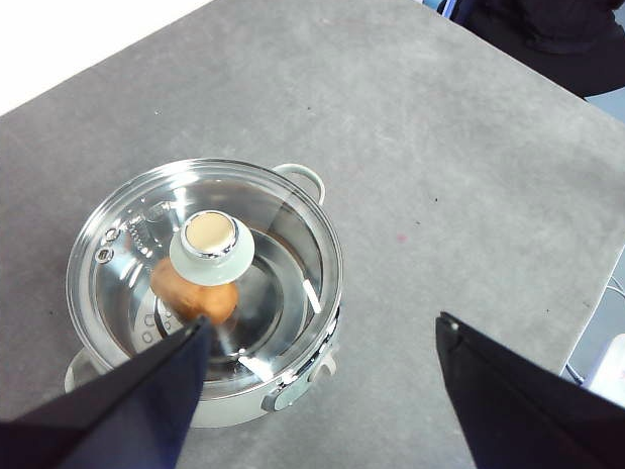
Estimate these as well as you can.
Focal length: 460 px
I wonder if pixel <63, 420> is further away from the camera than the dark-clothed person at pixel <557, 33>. No.
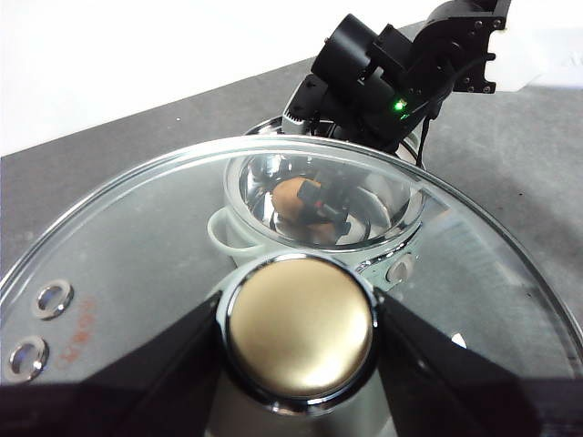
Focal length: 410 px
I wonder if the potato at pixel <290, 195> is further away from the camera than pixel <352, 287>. Yes.
